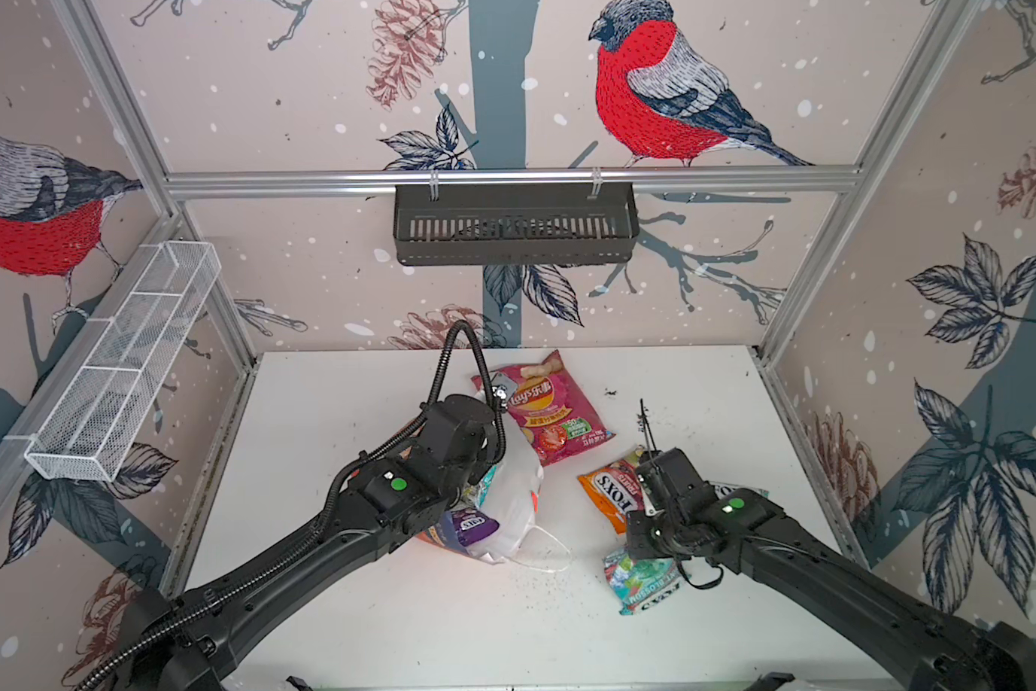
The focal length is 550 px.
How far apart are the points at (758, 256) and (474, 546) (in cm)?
80.0
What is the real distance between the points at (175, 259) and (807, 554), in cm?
101.4
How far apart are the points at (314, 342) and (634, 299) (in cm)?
71.9
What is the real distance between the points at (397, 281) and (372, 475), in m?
0.68
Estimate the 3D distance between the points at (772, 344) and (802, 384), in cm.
12.3
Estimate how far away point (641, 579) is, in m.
0.84
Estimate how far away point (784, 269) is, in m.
1.11
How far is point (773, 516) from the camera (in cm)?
57.0
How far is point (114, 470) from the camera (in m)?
0.68
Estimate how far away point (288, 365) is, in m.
1.24
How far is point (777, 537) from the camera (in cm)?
55.0
